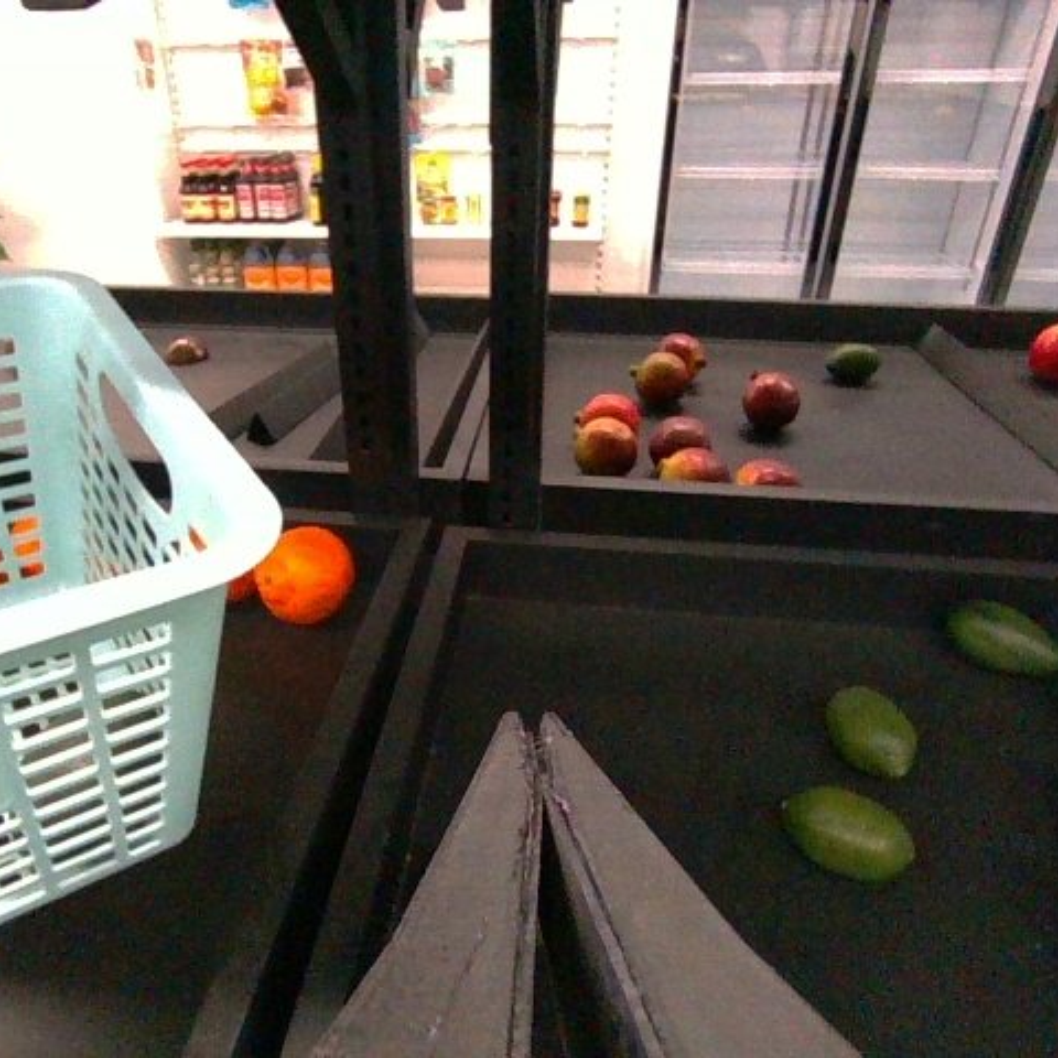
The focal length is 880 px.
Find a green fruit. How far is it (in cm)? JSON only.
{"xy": [845, 832], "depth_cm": 58.6}
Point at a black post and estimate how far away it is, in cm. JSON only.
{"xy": [532, 170], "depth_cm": 73.8}
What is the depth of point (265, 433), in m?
1.193
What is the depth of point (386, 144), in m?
0.719
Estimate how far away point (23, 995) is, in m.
0.073
